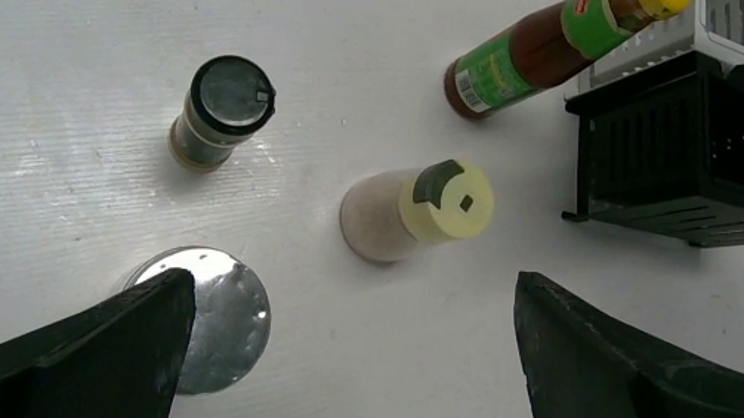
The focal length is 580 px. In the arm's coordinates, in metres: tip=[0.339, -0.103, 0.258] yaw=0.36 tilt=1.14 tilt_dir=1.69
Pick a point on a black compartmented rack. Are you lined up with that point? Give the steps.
Black compartmented rack: pixel (690, 160)
Spot straight below the gripper: (252, 300)
Gap right in the image: about 0.312 m
Gap up in the image: about 0.107 m
Image right, in the arm's axes = (cos(yaw), sin(yaw)) = (cos(0.36), sin(0.36)) = (0.936, 0.352)
Image up, in the arm's axes = (-sin(yaw), cos(yaw)) = (-0.352, 0.936)
Move = gap right * image right + gap up * image up = 0.312 * (0.936, 0.352) + 0.107 * (-0.352, 0.936) = (0.254, 0.210) m
New position = tip + move = (0.339, -0.103) + (0.254, 0.210) = (0.593, 0.107) m
Distance to move = sqrt(0.254^2 + 0.210^2) = 0.330 m
Lined up (within 0.02 m)? 0.330 >= 0.02, so no
